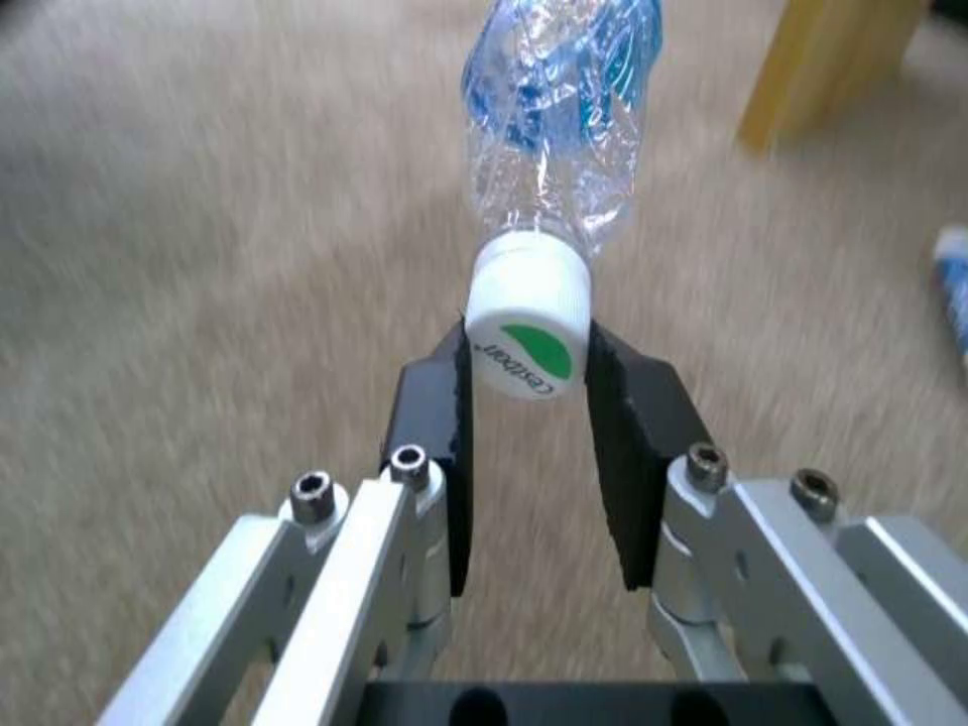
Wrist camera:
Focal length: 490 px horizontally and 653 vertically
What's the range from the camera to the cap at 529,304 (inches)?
4.4in
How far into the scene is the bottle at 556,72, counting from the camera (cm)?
13.0cm
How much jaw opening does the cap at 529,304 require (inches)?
1.2in
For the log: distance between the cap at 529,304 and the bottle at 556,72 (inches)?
2.0in
